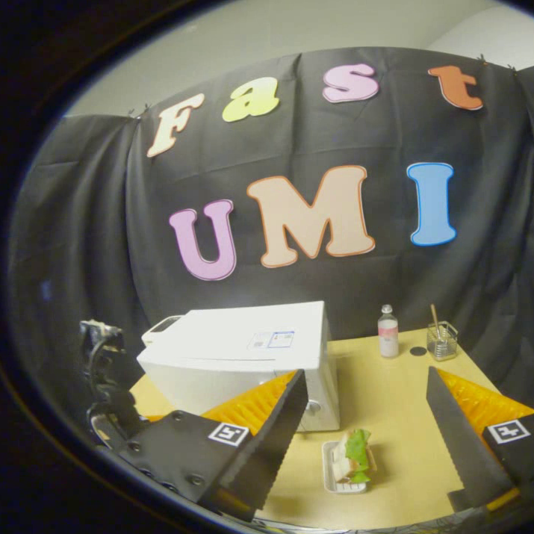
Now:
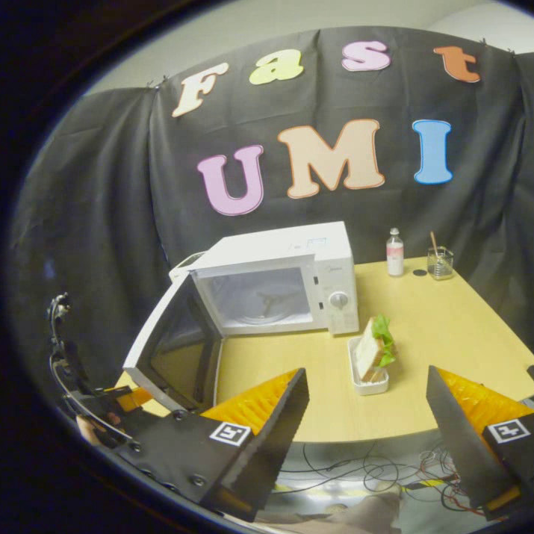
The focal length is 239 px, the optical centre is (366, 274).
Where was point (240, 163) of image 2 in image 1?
[210, 221]
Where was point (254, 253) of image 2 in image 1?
[212, 345]
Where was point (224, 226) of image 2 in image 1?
[200, 291]
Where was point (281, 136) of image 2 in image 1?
[251, 189]
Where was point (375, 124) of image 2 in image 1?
[361, 171]
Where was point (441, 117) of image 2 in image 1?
[440, 158]
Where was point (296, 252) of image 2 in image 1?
[255, 352]
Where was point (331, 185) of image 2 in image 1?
[312, 252]
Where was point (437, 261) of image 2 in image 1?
[438, 339]
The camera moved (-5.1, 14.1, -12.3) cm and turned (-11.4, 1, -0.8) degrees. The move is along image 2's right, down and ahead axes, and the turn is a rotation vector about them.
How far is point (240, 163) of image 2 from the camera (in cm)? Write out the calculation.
Match in image 1: (210, 221)
Lens distortion: too large to triangulate
Depth by eye ≈ 71.7 cm
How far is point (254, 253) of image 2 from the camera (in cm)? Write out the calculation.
Match in image 1: (212, 345)
Lens distortion: too large to triangulate
Depth by eye ≈ 54.2 cm
